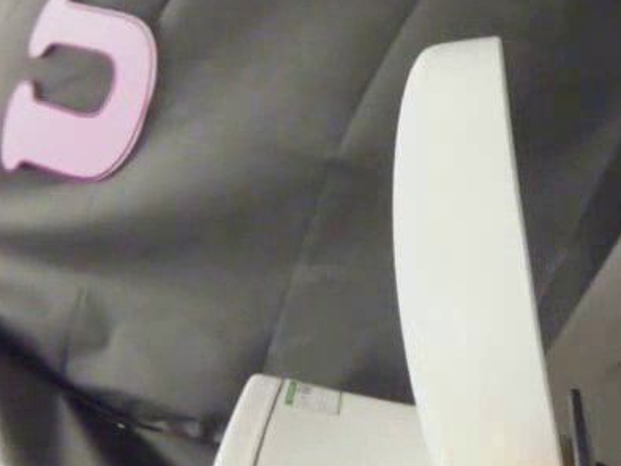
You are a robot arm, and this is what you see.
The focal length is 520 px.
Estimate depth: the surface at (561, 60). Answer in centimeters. 57.5 cm
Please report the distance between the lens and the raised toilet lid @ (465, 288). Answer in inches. 5.1 in
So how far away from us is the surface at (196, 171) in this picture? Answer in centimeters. 71.8 cm
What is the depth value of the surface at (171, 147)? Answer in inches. 28.3 in
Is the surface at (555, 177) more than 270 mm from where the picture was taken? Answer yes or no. yes
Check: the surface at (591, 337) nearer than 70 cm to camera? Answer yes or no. yes
